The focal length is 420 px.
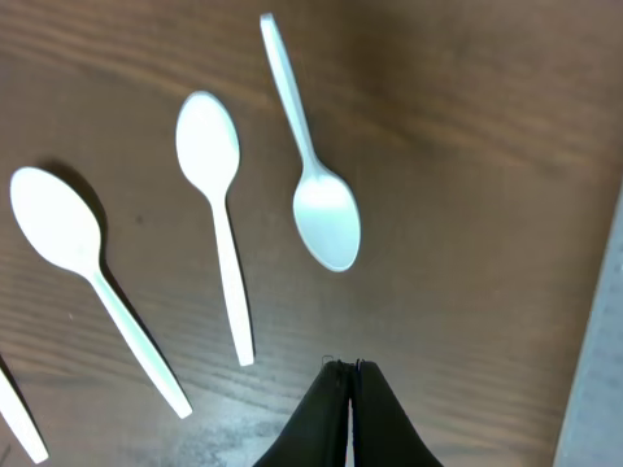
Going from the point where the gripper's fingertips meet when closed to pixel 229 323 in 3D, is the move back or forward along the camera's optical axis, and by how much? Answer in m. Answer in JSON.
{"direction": "forward", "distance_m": 0.167}

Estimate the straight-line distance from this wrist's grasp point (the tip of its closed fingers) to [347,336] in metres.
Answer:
0.171

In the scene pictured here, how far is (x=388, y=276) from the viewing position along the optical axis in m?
0.265

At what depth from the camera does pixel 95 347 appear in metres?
0.261

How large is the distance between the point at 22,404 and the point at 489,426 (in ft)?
0.928

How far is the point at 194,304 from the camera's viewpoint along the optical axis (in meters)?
0.263

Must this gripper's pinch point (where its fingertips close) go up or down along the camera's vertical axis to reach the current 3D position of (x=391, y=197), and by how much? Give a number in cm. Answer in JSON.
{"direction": "up", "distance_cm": 5.7}

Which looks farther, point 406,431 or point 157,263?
point 157,263

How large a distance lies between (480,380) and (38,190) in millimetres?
292

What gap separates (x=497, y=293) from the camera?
0.264m

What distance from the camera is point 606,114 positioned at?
0.272 metres

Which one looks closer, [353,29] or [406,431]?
[406,431]

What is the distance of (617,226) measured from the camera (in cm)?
26.3

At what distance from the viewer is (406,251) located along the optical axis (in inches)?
10.45

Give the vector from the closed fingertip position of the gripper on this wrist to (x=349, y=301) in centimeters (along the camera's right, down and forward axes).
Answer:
(1.8, 0.9, 16.8)

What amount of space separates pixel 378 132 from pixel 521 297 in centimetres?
14.2

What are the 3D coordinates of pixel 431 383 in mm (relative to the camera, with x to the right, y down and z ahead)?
(76, 95, 261)

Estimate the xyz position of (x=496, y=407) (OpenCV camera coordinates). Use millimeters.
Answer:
(119, 112, 260)

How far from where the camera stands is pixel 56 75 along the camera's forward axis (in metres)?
0.271

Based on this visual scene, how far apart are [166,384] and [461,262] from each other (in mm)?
197

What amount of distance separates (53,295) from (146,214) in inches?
2.81

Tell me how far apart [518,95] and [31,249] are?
1.058 feet

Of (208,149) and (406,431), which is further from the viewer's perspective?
(208,149)

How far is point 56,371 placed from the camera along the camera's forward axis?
260mm

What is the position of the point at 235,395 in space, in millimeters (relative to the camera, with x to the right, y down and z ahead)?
(-45, 98, 260)
